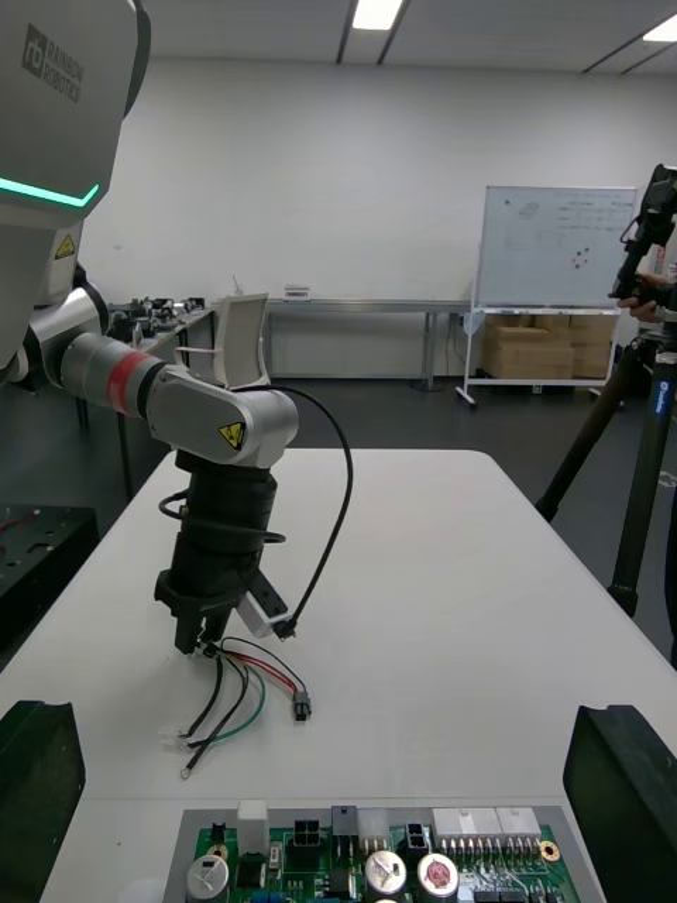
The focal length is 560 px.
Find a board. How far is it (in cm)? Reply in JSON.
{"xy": [525, 246], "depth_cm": 440.5}
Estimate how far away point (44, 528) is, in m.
2.032
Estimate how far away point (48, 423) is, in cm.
385.8
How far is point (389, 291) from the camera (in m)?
4.999
